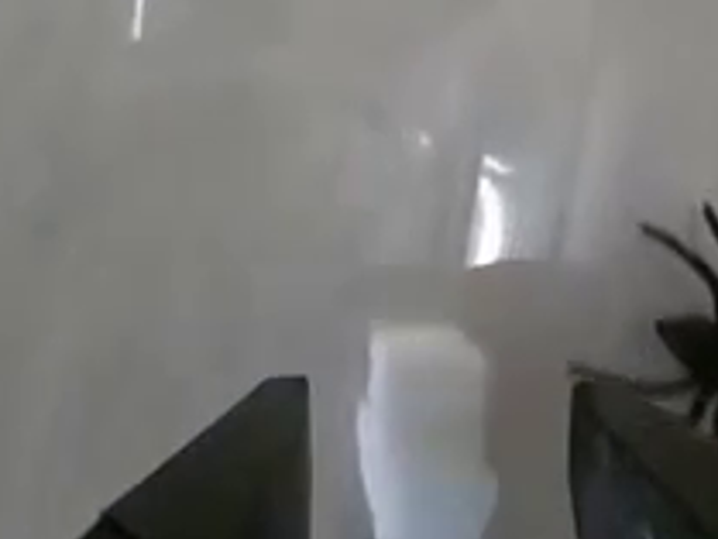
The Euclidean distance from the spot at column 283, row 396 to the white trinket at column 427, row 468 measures 0.034 m.
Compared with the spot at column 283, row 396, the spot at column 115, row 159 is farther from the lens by 0.021 m.
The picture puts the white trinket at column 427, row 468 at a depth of 0.129 m.
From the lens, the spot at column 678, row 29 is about 0.132 m away.
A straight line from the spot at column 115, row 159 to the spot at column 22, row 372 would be 0.025 m long.
